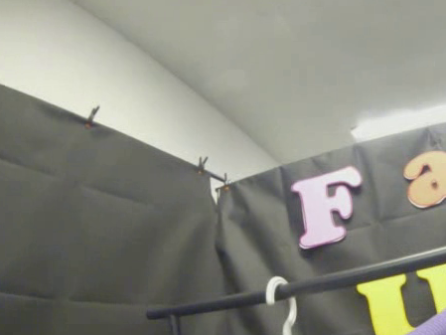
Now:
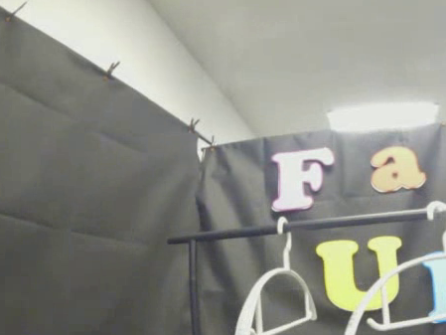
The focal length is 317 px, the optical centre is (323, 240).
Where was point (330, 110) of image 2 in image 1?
[350, 125]
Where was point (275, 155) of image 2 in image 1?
[295, 184]
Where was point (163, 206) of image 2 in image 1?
[177, 259]
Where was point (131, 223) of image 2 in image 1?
[140, 281]
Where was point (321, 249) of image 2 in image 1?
[362, 287]
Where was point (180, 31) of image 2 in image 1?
[173, 68]
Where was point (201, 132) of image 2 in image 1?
[212, 171]
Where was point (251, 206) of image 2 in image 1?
[277, 246]
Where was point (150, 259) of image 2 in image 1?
[168, 319]
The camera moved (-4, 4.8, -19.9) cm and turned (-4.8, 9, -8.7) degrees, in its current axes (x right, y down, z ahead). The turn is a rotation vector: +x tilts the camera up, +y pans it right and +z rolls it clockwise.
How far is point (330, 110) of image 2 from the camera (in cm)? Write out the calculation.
In image 1: (350, 125)
Lens distortion: too large to triangulate
Depth: about 286.3 cm
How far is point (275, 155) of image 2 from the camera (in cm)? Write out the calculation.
In image 1: (295, 184)
Lens distortion: too large to triangulate
Depth: about 144.4 cm
